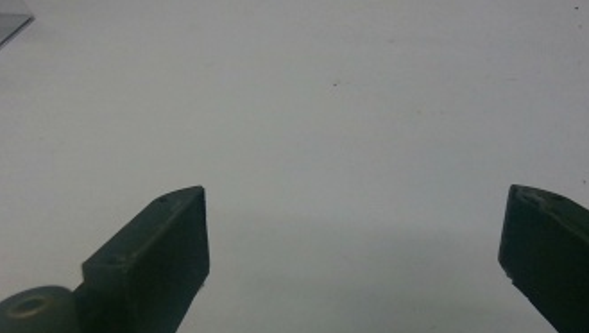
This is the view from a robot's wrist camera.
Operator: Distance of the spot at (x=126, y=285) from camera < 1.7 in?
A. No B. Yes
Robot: A
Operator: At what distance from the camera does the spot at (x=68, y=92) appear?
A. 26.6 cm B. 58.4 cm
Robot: A
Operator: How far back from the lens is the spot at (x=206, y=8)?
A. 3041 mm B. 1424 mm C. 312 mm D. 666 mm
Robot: C
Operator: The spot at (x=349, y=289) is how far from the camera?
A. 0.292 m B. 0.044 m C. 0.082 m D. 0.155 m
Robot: D
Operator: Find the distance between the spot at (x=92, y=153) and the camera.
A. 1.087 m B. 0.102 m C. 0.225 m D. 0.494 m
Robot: C
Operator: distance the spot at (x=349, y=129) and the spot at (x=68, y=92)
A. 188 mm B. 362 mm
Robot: A
